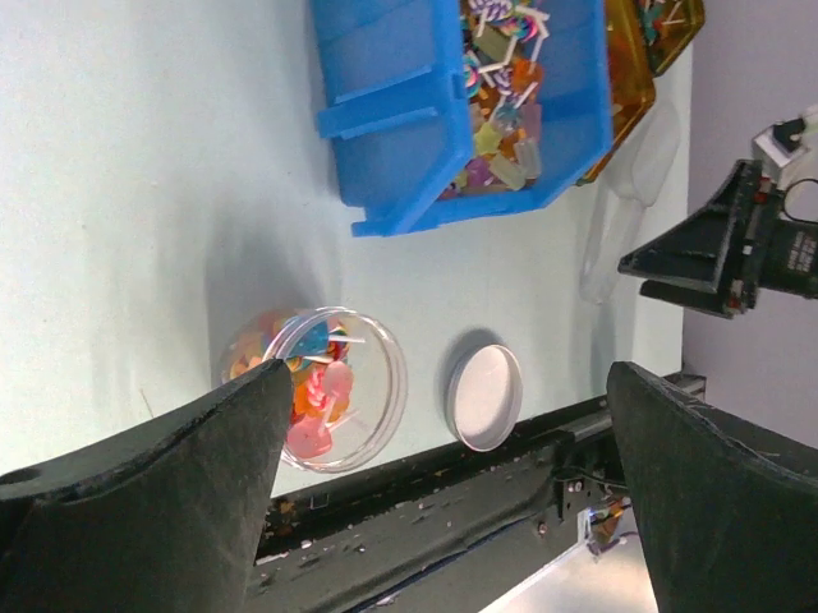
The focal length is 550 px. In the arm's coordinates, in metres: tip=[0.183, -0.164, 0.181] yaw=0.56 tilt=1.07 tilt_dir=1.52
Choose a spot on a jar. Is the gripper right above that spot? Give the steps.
Jar: pixel (281, 335)
Where the gripper would land: (184, 322)
Gap right in the picture ≈ 0.028 m
Gap up in the picture ≈ -0.004 m
Picture right, in the arm's axes = (cos(yaw), sin(yaw)) = (cos(0.56), sin(0.56)) = (0.847, 0.531)
Picture up, in the arm's axes = (-sin(yaw), cos(yaw)) = (-0.531, 0.847)
Move = gap right · picture right + gap up · picture up = 0.028 · (0.847, 0.531) + (-0.004) · (-0.531, 0.847) = (0.026, 0.011) m
New position = tip + move = (0.183, -0.164) + (0.026, 0.011) = (0.209, -0.153) m
Length of the move = √(0.026² + 0.011²) = 0.028 m
Lined up (within 0.02 m)? 0.028 ≥ 0.02, so no
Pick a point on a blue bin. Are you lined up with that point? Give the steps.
Blue bin: pixel (395, 115)
Where the gripper would land: (184, 322)
Gap right in the picture ≈ 0.076 m
Gap up in the picture ≈ 0.102 m
Picture right, in the arm's axes = (cos(yaw), sin(yaw)) = (cos(0.56), sin(0.56)) = (0.847, 0.531)
Picture up, in the arm's axes = (-sin(yaw), cos(yaw)) = (-0.531, 0.847)
Move = gap right · picture right + gap up · picture up = 0.076 · (0.847, 0.531) + 0.102 · (-0.531, 0.847) = (0.010, 0.127) m
New position = tip + move = (0.183, -0.164) + (0.010, 0.127) = (0.193, -0.037) m
Length of the move = √(0.010² + 0.127²) = 0.127 m
Lined up (within 0.02 m)? 0.127 ≥ 0.02, so no
